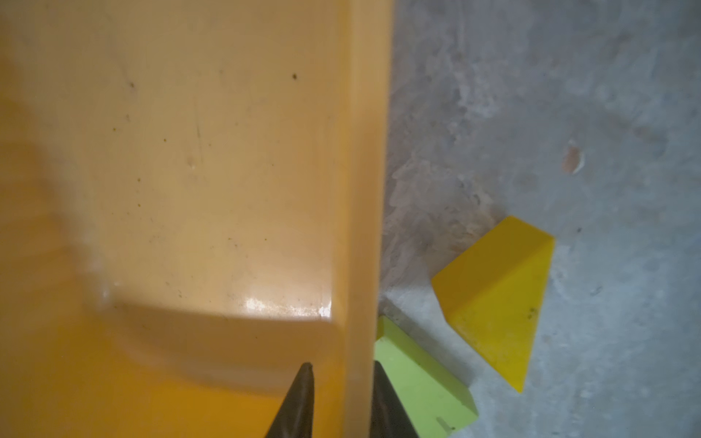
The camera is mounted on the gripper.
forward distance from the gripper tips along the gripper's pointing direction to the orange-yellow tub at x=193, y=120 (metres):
0.049
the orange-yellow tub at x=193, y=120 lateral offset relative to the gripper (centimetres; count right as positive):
-6.3
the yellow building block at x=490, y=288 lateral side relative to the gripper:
right
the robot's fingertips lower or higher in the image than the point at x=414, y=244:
lower
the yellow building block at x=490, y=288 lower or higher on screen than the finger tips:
higher
